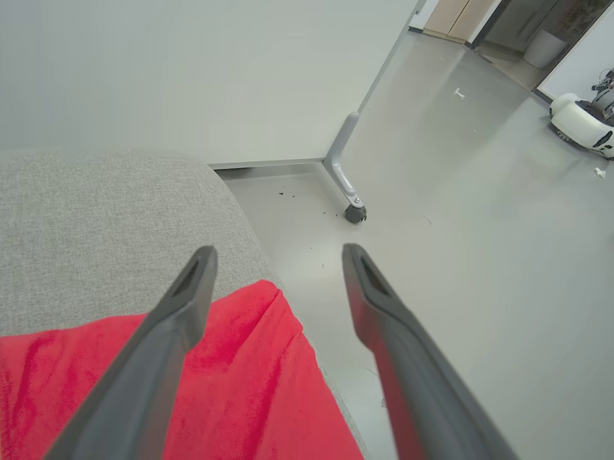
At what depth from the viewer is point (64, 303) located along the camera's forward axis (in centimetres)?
19.9

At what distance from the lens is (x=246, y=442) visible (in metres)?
0.18

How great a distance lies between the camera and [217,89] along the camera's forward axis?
2.120 ft

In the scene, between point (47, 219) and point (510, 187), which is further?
point (510, 187)

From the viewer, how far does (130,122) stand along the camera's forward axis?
59.6 cm

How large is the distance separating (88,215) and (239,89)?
515 mm

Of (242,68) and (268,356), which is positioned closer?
(268,356)

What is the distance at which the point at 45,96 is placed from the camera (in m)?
0.48

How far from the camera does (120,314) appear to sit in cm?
21.1

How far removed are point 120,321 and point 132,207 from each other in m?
0.13

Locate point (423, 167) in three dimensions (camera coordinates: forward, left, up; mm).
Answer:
(1533, -537, 290)

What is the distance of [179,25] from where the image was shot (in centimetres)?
51.4

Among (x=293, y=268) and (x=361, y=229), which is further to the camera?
(x=361, y=229)

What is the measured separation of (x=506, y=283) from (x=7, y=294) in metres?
1.40

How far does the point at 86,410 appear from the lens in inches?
2.04

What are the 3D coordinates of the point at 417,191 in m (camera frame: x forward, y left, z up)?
(1.392, -0.461, 0.162)

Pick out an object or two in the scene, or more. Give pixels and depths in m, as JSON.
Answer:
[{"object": "cushion", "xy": [18, 224], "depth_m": 0.218}]

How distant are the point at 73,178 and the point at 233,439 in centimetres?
26.2
